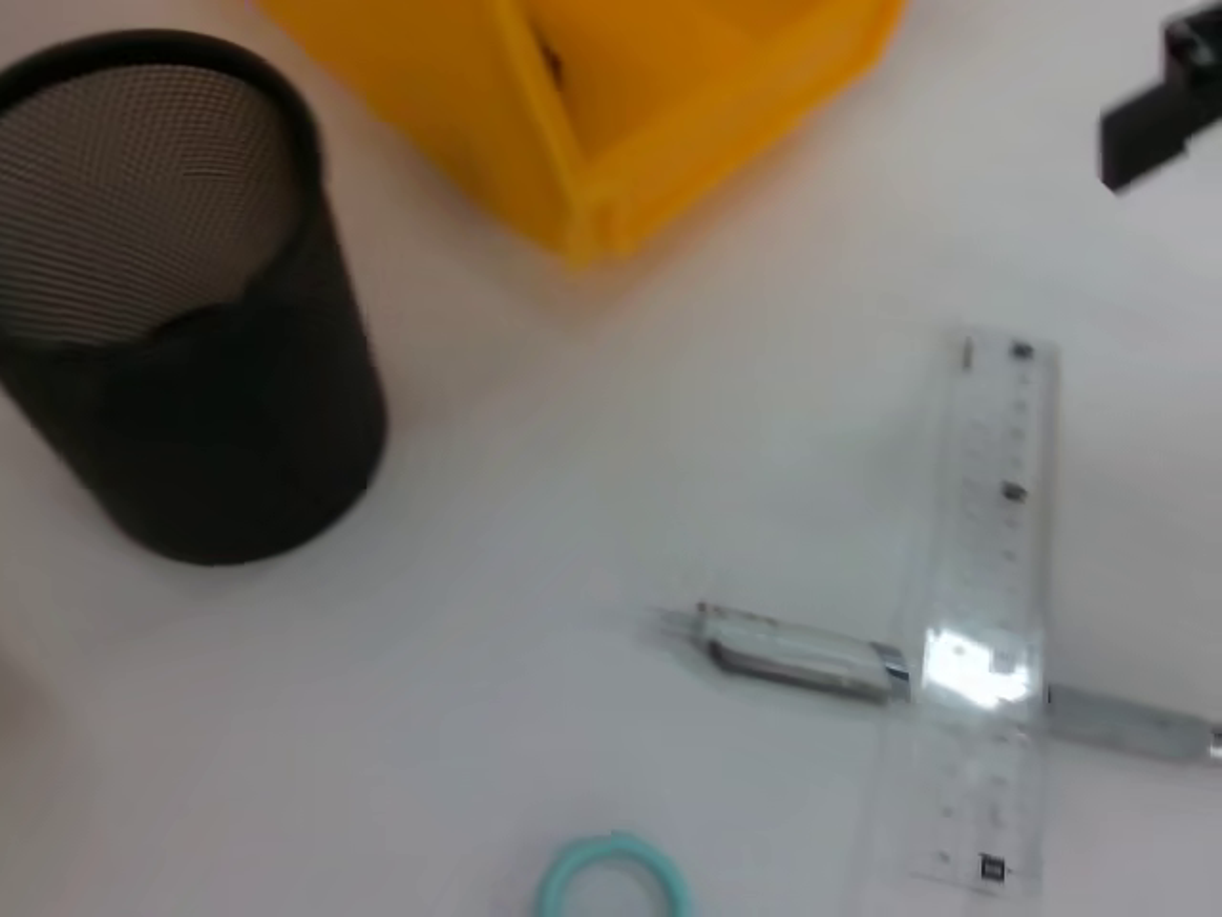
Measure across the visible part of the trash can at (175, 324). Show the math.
True size: about 12.5 cm
Opposite edges: (103, 36), (235, 562)
Size in pixels = sqrt((235 - 103)^2 + (562 - 36)^2) = 542 px
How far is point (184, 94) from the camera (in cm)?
25.2
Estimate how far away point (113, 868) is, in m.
0.266
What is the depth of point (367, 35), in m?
0.324
